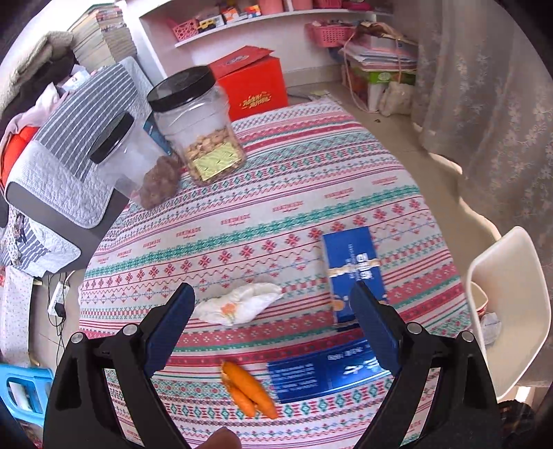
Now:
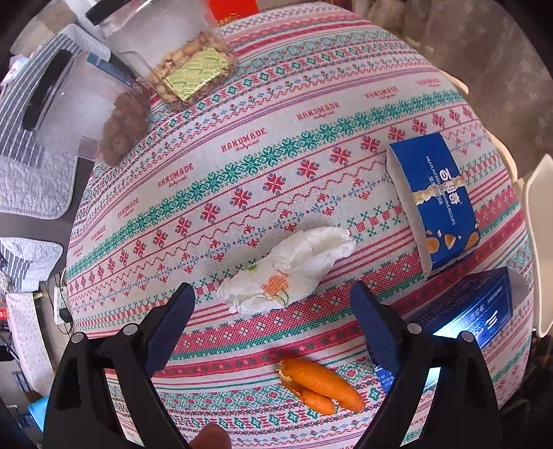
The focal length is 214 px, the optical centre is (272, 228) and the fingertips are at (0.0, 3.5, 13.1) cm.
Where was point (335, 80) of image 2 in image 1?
[306, 182]
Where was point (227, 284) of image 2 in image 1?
[202, 304]
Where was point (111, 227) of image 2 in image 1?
[136, 252]
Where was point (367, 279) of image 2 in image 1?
[292, 321]
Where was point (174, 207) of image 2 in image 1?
[183, 252]
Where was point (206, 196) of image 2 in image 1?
[205, 250]
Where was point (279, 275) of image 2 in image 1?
[231, 304]
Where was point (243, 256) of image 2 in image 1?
[217, 292]
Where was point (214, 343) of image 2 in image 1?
[185, 344]
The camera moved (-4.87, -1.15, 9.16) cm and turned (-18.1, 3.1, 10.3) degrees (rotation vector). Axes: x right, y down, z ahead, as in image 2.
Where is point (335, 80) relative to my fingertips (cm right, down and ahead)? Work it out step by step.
Same point in image 1: (306, 182)
Lens distortion: too large to triangulate
Depth by eye ≈ 16.4 cm
Right of the camera ≈ 6.1 cm
Down from the camera ≈ -14.4 cm
From the fingertips = (right, down, depth) − fingertips = (6.1, -14.4, 16.4) − (0.0, 3.5, 13.1) = (6.1, -17.9, 3.3) cm
Between the fingers? no
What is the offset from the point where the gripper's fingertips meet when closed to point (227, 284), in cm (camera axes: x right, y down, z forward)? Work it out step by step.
Same point in image 1: (202, 304)
Lens distortion: too large to triangulate
Depth by eye ≈ 13.7 cm
Right of the camera ≈ -3.0 cm
Down from the camera ≈ 3.7 cm
From the fingertips = (right, down, depth) − fingertips = (-3.0, 3.7, 13.7) − (0.0, 3.5, 13.1) = (-3.0, 0.2, 0.6) cm
Between the fingers? maybe
